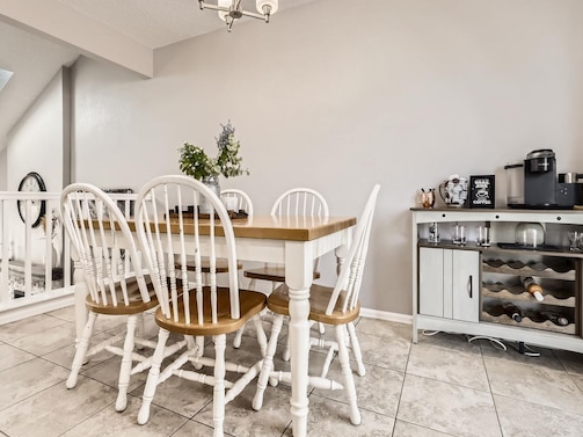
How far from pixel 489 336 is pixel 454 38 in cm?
201

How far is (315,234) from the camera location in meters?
1.24

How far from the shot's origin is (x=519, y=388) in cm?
161

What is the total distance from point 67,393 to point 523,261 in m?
2.69

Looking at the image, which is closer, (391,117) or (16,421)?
(16,421)

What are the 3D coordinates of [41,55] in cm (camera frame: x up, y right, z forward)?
(203, -310, 376)

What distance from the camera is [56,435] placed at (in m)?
1.30

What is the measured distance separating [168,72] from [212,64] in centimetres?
61

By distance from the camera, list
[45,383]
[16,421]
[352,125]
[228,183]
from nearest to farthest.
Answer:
[16,421] → [45,383] → [352,125] → [228,183]

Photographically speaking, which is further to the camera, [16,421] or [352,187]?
[352,187]

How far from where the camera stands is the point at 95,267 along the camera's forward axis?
1.48m

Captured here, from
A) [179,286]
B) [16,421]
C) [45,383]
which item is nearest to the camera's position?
[16,421]

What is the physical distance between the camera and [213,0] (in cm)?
262

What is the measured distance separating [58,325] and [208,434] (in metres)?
1.81

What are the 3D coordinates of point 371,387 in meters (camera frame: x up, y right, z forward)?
(-0.84, 0.40, 1.62)

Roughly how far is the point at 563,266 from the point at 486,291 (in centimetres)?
46

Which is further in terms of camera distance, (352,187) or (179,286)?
(352,187)

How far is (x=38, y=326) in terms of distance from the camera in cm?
240

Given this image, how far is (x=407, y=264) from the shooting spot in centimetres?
242

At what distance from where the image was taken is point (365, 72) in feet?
8.04

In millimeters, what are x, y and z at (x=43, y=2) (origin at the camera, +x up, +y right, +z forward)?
(1785, -2048, 2480)

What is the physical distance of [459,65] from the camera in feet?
7.13

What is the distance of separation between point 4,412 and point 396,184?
2550mm
